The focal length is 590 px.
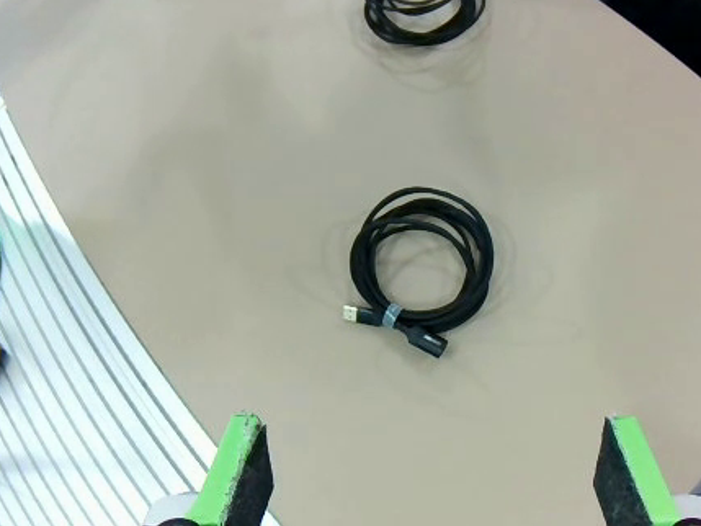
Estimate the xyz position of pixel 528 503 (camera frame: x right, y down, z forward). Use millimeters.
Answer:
(143, 199, 449)

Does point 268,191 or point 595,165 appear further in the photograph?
point 268,191

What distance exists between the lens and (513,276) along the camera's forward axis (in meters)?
0.509

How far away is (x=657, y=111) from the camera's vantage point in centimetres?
52.9

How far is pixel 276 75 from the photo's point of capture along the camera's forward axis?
0.623 meters

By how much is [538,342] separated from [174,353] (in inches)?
13.15

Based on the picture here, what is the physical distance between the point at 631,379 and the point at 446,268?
0.189 meters

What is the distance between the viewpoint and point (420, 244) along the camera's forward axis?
0.533m

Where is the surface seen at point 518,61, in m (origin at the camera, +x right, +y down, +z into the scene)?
(0.169, -0.209, 0.574)

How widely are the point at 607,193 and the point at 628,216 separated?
1.16 inches

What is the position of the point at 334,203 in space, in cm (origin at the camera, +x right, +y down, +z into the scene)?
(-1.6, -5.6, 56.3)

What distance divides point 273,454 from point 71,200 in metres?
0.369

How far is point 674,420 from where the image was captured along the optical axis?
1.454 ft

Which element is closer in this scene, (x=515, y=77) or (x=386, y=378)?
(x=386, y=378)

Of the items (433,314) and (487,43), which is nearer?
(433,314)

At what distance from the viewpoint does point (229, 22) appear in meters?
0.663

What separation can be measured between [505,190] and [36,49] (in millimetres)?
665

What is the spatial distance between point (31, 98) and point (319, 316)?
507mm

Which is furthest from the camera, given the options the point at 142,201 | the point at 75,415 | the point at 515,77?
the point at 75,415

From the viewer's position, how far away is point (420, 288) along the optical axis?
1.710 feet

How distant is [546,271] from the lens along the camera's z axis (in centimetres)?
50.4

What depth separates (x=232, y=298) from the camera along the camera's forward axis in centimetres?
55.4

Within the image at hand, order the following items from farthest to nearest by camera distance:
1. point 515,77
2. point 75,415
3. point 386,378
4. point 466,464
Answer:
point 75,415 → point 515,77 → point 386,378 → point 466,464
